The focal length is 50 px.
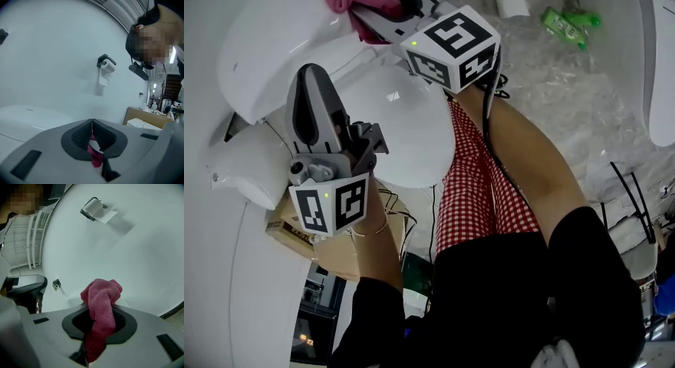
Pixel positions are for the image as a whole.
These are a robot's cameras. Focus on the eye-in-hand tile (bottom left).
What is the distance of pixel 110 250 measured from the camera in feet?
1.002

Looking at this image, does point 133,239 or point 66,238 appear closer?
point 133,239

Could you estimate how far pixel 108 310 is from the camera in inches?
2.73

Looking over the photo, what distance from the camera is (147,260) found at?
0.627 feet

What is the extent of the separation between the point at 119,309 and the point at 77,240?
1.864 ft

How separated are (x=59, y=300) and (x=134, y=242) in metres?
1.702

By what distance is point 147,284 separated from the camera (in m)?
0.212

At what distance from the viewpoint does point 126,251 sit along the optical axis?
25.1 cm

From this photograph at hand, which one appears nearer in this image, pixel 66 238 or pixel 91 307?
pixel 91 307

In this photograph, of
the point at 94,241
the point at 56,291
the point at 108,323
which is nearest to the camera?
the point at 108,323

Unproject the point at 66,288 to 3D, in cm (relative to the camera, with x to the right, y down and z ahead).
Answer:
(-39.2, 18.5, 79.0)

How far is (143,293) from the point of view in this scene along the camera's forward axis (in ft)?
0.761

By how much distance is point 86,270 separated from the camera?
1.524 feet

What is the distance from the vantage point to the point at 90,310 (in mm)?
76

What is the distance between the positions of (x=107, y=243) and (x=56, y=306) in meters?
2.032

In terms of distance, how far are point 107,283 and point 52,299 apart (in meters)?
2.120

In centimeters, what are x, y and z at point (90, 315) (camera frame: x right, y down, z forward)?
(-0.4, 6.2, 7.5)

